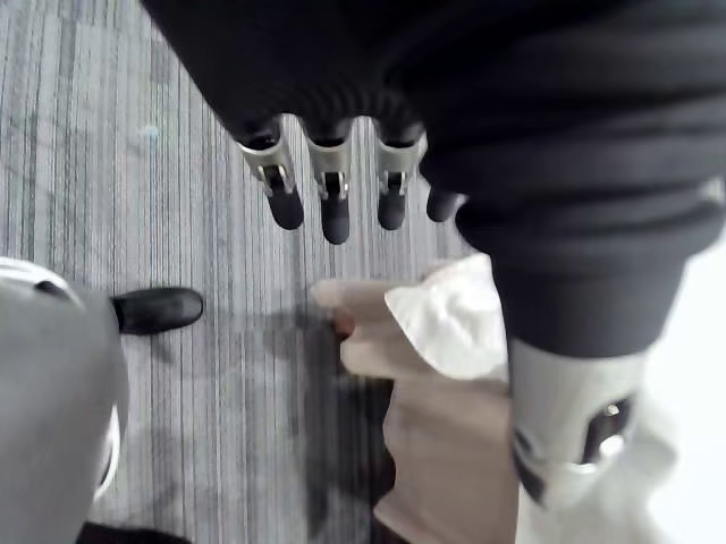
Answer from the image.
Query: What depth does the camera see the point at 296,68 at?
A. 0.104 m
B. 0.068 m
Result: B. 0.068 m
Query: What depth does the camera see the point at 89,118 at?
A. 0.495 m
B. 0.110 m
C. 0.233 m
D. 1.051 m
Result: A. 0.495 m
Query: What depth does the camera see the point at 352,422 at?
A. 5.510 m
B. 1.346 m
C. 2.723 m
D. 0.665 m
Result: D. 0.665 m
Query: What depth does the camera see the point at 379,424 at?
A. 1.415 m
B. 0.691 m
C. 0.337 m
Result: B. 0.691 m
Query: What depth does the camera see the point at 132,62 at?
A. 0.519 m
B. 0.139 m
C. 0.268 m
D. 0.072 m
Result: A. 0.519 m
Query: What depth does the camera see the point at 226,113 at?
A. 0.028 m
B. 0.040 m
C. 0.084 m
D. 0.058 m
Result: C. 0.084 m
